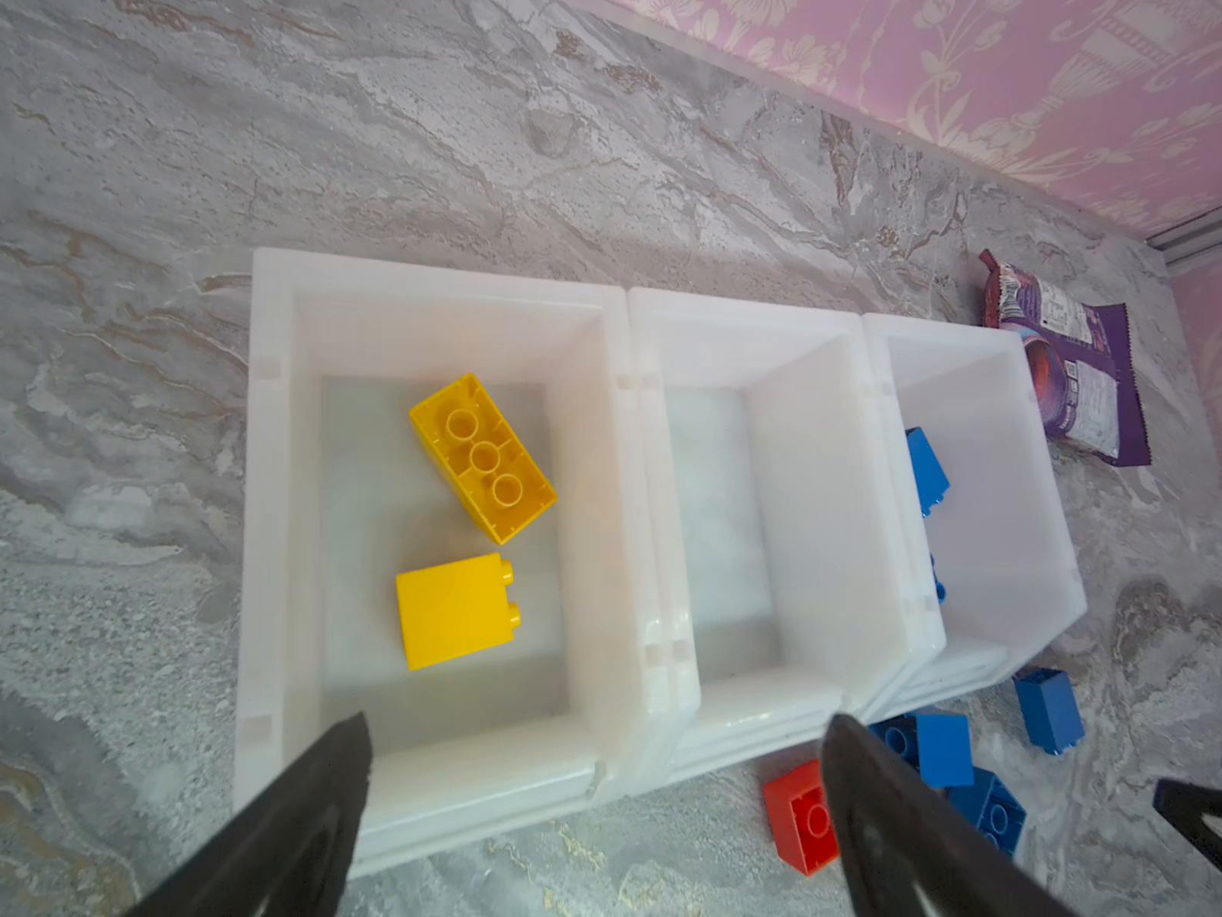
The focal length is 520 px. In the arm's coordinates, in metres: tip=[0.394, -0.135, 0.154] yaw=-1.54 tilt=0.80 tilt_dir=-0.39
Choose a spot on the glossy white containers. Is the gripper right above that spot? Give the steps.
Glossy white containers: pixel (439, 280)
Going straight down, the gripper lands at: (463, 658)
Error right in the image: about -0.027 m
Error up in the image: about 0.118 m
Image right, in the arm's axes = (cos(yaw), sin(yaw)) = (cos(-1.54), sin(-1.54)) = (0.031, -1.000)
Image up, in the arm's axes = (-sin(yaw), cos(yaw)) = (1.000, 0.031)
Move = error right * image right + error up * image up = -0.027 * (0.031, -1.000) + 0.118 * (1.000, 0.031) = (0.117, 0.031) m
Goal = tip + move = (0.394, -0.135) + (0.117, 0.031) = (0.511, -0.104) m
Length of the move = sqrt(0.117^2 + 0.031^2) = 0.121 m
Lined up (within 0.02 m)? 0.121 >= 0.02, so no
